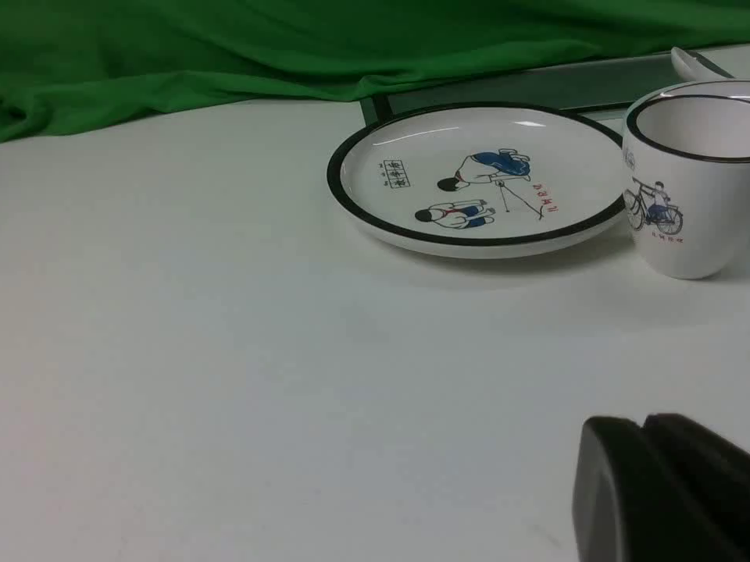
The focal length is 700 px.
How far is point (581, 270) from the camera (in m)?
0.37
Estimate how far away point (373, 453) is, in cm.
28.5
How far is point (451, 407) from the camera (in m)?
0.30
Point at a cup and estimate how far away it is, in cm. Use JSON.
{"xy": [683, 208], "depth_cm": 32.4}
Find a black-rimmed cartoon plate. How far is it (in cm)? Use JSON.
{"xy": [481, 182], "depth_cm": 44.6}
